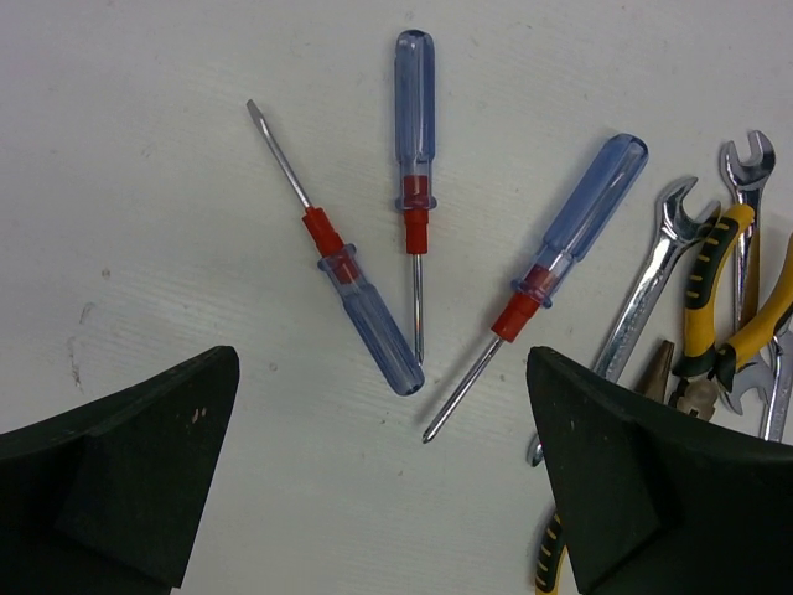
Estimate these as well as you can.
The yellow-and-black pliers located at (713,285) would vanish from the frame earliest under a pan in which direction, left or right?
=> Left
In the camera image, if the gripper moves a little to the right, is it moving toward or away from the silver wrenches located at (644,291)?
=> Toward
